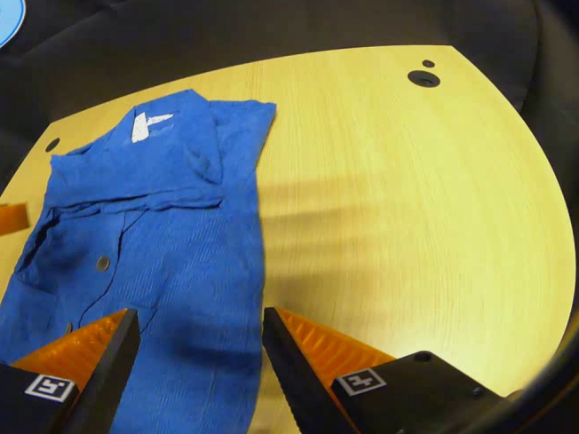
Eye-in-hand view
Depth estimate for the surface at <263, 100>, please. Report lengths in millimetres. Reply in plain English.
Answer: From the lens, the surface at <263, 100> is about 431mm away.
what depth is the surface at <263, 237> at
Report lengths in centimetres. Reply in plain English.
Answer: The range from the camera to the surface at <263, 237> is 29.3cm.
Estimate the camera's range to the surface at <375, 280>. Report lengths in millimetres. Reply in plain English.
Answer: Looking through the camera, the surface at <375, 280> is about 249mm away.
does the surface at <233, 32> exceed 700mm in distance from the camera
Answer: no
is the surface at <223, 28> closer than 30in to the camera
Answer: yes
